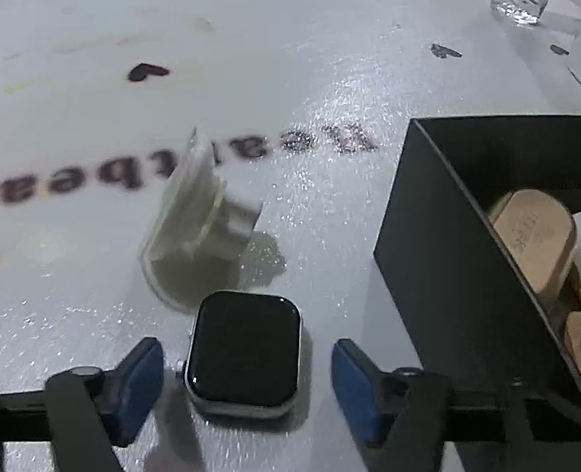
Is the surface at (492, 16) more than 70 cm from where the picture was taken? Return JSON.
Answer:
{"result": false}
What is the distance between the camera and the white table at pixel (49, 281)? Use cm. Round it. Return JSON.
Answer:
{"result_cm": 18}
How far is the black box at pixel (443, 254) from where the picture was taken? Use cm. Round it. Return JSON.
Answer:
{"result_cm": 15}
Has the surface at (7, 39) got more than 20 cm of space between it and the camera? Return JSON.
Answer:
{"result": true}
